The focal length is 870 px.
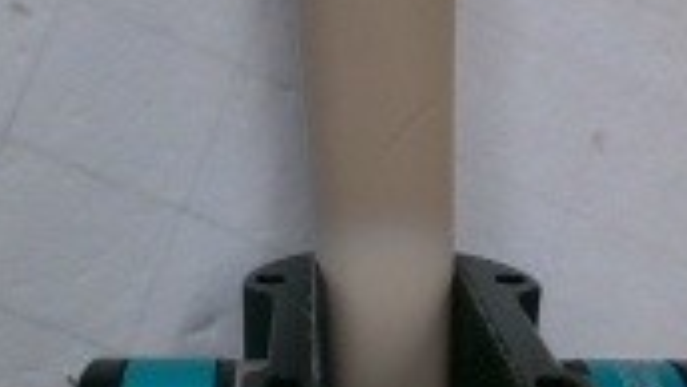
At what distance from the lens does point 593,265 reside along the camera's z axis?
0.118 meters

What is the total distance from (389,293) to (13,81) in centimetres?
5.6

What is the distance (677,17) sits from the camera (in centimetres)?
12.7

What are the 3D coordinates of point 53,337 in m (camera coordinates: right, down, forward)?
(-0.036, 0.018, 0.103)

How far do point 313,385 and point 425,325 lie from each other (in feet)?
0.070

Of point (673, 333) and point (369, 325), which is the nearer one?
point (369, 325)

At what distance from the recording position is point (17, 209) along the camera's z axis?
0.345 ft

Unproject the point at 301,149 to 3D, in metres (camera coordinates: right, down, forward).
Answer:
(-0.006, -0.005, 0.113)

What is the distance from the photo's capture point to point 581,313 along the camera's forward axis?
117 millimetres

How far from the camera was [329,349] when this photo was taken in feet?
0.290

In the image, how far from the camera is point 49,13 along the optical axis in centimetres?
11.0

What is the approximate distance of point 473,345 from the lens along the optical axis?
83 millimetres

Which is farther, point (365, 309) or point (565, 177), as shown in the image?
point (565, 177)

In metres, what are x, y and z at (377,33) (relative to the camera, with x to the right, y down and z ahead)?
(0.003, -0.015, 0.087)

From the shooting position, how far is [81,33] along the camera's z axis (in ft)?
0.362

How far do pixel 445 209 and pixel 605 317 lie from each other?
0.131ft

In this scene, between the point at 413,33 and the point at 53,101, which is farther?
the point at 53,101

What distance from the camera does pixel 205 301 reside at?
10.8 cm

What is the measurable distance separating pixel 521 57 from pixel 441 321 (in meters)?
0.047

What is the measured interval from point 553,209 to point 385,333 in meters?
0.041
